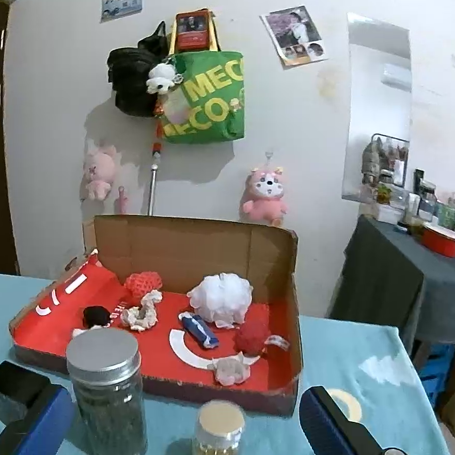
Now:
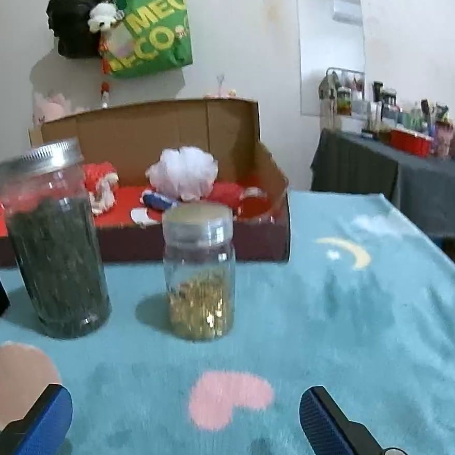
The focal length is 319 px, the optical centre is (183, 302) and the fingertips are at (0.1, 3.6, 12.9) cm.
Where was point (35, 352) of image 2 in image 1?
out of view
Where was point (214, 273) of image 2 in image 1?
[228, 449]
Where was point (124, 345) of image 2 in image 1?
out of view
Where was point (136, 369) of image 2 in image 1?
out of view
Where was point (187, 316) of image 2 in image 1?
out of view
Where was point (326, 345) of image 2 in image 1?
out of view
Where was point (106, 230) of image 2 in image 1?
[149, 378]
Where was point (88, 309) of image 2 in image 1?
[132, 453]
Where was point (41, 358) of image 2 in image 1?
out of view
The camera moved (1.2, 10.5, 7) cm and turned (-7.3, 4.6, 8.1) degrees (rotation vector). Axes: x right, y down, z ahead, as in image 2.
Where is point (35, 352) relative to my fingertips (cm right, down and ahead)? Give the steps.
Same point in image 1: out of view, so can't triangulate
Depth ≈ 17.0 cm
Right of the camera ≈ -8.6 cm
Down from the camera ≈ 2.9 cm
From the fingertips = (right, down, depth) - fingertips = (-8.6, 2.9, 17.0) - (0.1, 3.6, 12.9) = (-8.7, -0.7, 4.1) cm
Between the fingers? no
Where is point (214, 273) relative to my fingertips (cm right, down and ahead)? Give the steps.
Same point in image 1: (228, 449)
Lens distortion: too large to triangulate
Depth ≈ 18.0 cm
Right of the camera = (x - centre x) * depth / focal length = (214 - 183) * 18.0 / 319 = 1.7 cm
Down from the camera = (y - centre y) * depth / focal length = (273 - 302) * 18.0 / 319 = -1.6 cm
From the fingertips = (right, down, depth) - fingertips = (1.7, -1.6, 18.0) - (0.1, 3.6, 12.9) = (1.6, -5.2, 5.1) cm
Between the fingers? no
